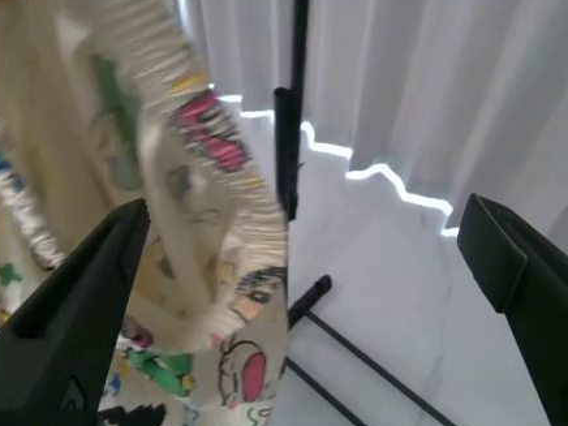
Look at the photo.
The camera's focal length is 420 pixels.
What's the difference between how far pixel (275,80) is and how far pixel (468,364) is from the camera (m)?
0.42
How far from the camera would you say pixel (450,41) is (m)?
1.04
What's the z-distance of pixel (334,301) from the camera (m)?
1.23
How far does pixel (400,409) lie from the point of view of this shot (m)?
1.04
Estimate the camera's range to pixel (328,248). I need it in m.
1.35
If I'm looking through this camera, how far away is pixel (347,223) (m)?
1.41
Work out how far pixel (347,223) is from pixel (400,409). I need it in m.
0.59
